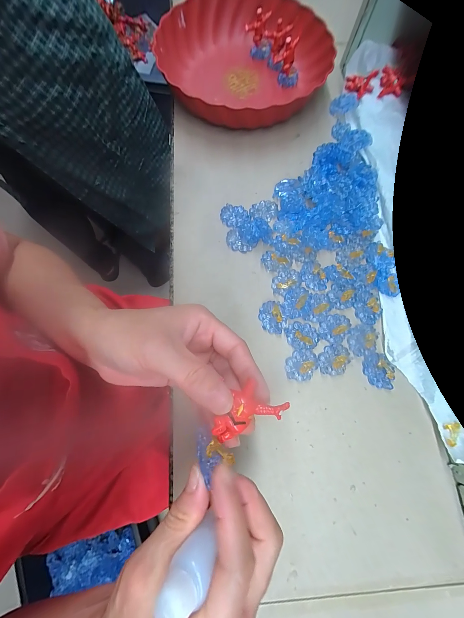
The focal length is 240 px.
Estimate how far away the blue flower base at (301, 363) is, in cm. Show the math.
Endpoints: (301, 348), (301, 381)
Real size ≈ 3.6 cm
Size in the image = 381 − 348 = 33 px
Depth = focal length × real size ÷ size in the image = 240 × 3.6 ÷ 33 = 26.2 cm
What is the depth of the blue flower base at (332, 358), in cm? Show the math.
Endpoints: (317, 359), (350, 360)
Real size ≈ 3.6 cm
Size in the image = √((350 − 317)² + (360 − 359)²) = 33 px
Depth = focal length × real size ÷ size in the image = 240 × 3.6 ÷ 33 = 26.2 cm
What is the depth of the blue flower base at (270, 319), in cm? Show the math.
Endpoints: (272, 301), (272, 334)
Real size ≈ 3.8 cm
Size in the image = 334 − 301 = 33 px
Depth = focal length × real size ÷ size in the image = 240 × 3.8 ÷ 33 = 27.6 cm
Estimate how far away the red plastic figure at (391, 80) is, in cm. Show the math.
Endpoints: (387, 65), (387, 95)
Real size ≈ 4.3 cm
Size in the image = 95 − 65 = 30 px
Depth = focal length × real size ÷ size in the image = 240 × 4.3 ÷ 30 = 34.4 cm
